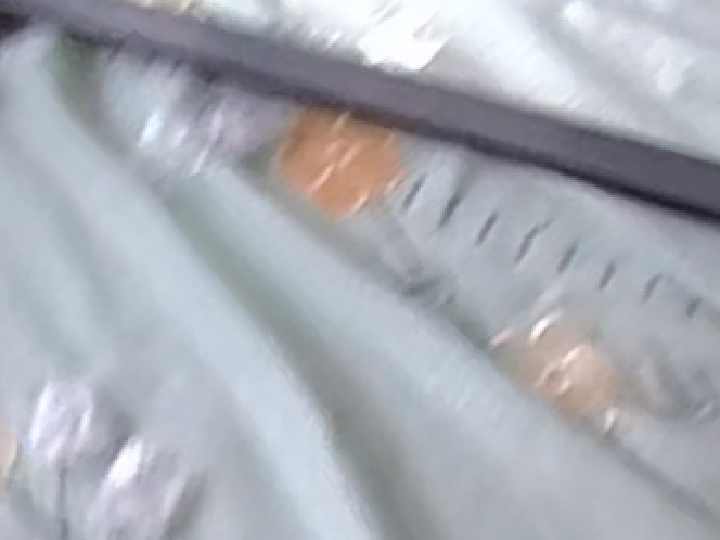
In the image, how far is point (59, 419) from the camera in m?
0.61

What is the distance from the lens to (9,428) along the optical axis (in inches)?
24.56

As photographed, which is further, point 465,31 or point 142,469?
point 465,31

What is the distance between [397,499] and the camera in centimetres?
59.0

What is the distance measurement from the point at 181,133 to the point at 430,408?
0.18m

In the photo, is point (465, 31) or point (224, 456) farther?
point (465, 31)

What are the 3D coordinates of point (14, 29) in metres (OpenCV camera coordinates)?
(-0.171, -0.119, 0.699)

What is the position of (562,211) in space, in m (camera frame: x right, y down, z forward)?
(0.094, -0.027, 0.646)

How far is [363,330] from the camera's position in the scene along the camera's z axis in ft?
2.03

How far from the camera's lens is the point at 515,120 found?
2.177 ft

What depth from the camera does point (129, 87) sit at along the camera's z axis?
68.7 cm

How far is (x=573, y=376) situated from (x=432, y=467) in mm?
74

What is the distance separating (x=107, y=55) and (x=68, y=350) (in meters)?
0.15

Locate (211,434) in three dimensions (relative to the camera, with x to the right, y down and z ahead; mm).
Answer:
(-63, 70, 611)

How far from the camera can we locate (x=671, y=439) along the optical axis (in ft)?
1.93

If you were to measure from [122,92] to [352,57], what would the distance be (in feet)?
0.37

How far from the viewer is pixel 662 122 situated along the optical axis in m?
0.65

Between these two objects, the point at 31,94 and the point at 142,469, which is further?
the point at 31,94

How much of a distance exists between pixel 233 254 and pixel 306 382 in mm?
71

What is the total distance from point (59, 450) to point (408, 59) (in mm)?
244

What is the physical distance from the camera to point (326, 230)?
2.108 ft
